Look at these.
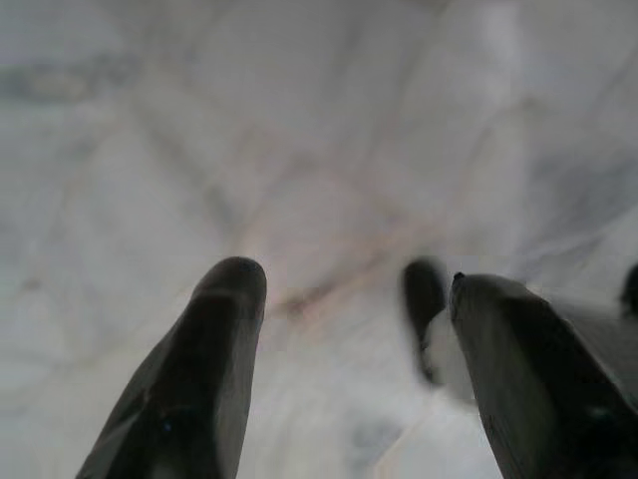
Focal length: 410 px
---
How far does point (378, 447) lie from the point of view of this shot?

It's 63.4 centimetres away.

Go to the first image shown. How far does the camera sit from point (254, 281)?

It's 9.3 centimetres away.

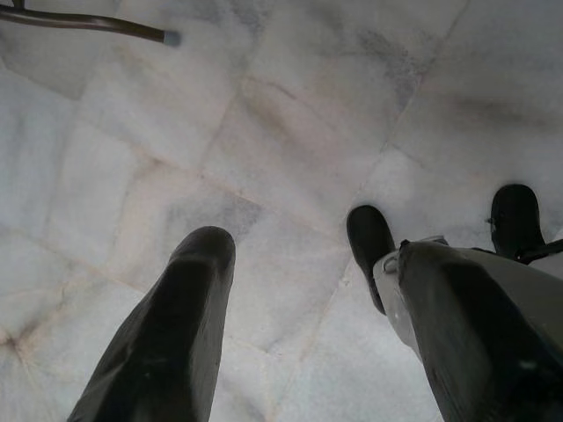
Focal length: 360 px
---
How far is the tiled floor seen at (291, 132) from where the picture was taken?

The camera is 63.1 centimetres from the tiled floor seen at (291, 132).

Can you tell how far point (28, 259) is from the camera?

Maybe 71.7 centimetres.

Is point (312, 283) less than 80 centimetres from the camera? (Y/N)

Y

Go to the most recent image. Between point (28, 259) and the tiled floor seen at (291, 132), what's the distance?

I'd say 57.8 centimetres.

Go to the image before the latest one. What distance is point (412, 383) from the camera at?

62.6 centimetres, roughly.

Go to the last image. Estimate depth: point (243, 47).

It's 63.3 centimetres away.

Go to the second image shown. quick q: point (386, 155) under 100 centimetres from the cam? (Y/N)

Y

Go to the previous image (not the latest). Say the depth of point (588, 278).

Roughly 59.0 centimetres from the viewpoint.

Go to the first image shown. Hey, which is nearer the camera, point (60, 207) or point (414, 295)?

Point (414, 295), it seems.

